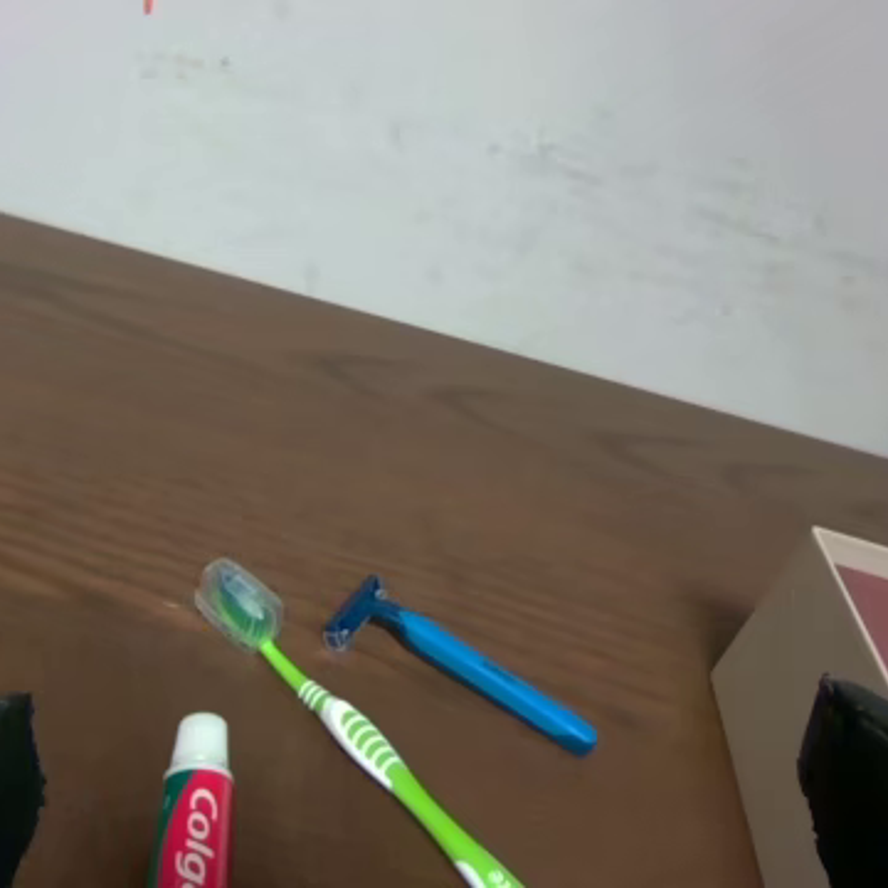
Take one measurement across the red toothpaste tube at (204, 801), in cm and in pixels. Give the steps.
Physical span ~ 1.9 cm
Endpoints: (164, 799), (230, 803)
Span in pixels = sqrt((230 - 164)**2 + (803 - 799)**2) = 66 px
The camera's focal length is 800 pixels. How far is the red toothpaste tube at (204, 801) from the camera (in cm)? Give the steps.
Distance from the camera = focal length * physical span / span in pixels = 800 * 1.9 / 66 = 23.0 cm
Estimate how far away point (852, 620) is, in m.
0.29
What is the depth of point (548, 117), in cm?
53.7
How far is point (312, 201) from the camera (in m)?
0.58
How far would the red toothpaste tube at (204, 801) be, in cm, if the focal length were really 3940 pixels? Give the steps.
Distance from the camera = focal length * physical span / span in pixels = 3940 * 1.9 / 66 = 113.4 cm
